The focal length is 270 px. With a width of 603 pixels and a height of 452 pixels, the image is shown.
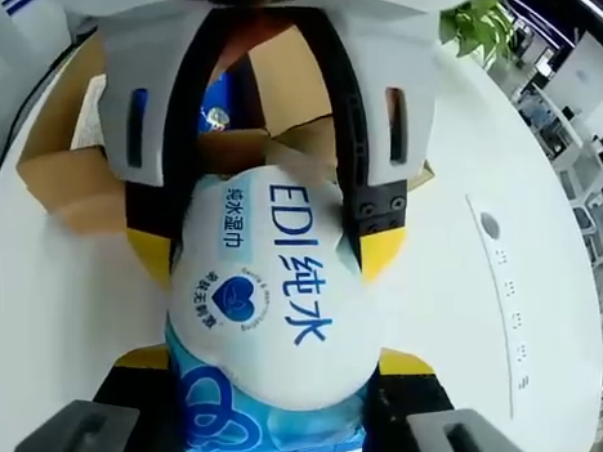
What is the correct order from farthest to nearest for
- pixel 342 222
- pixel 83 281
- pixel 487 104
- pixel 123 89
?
1. pixel 487 104
2. pixel 83 281
3. pixel 342 222
4. pixel 123 89

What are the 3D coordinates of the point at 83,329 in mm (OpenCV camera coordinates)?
(-148, 73, 132)

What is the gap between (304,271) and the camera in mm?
93

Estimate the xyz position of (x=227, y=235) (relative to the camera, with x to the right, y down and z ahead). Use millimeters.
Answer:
(-27, 3, 96)

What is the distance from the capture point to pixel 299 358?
0.075m

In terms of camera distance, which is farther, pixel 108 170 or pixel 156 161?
pixel 108 170

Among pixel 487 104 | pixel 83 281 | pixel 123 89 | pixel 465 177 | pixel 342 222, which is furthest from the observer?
pixel 487 104

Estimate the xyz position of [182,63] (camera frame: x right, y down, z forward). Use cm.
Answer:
(-3.3, -4.7, 6.2)

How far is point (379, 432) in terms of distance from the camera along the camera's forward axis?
6.3cm

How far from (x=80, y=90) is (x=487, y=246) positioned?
462mm

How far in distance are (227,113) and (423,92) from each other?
0.486 feet

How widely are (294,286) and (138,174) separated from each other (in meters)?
0.067

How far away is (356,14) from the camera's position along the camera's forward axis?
0.053m

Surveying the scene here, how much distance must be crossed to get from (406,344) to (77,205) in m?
0.264

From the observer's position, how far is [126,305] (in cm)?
15.1

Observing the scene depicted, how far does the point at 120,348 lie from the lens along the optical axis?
0.449ft

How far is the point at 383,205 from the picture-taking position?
0.313 feet

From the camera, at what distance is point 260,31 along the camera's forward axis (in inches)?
3.15

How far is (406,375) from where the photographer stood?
0.078 m

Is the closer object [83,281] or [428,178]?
[83,281]

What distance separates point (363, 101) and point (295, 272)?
0.194ft

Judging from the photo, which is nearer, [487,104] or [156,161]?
[156,161]
